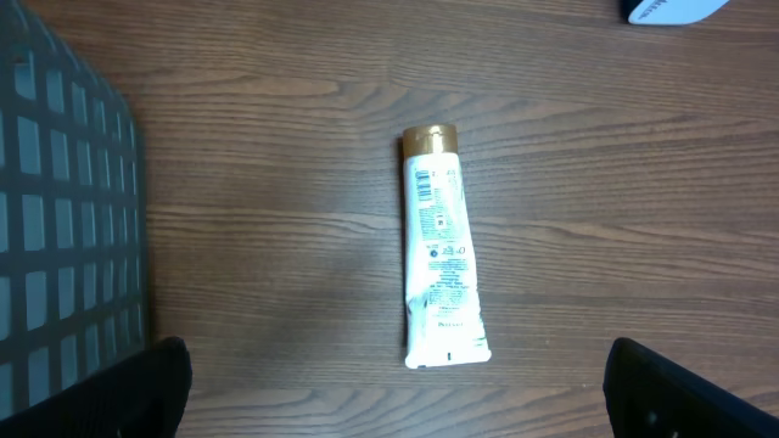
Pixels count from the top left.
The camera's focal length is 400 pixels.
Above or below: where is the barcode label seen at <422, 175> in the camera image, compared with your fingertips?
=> above
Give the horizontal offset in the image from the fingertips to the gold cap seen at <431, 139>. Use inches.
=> 1.3 in right
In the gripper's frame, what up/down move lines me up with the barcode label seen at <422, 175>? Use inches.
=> 1.6 in down
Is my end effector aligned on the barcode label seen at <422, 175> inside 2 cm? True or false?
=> false
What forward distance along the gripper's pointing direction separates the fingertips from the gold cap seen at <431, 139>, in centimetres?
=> 25.6 cm
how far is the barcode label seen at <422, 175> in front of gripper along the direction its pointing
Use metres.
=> 0.242 m
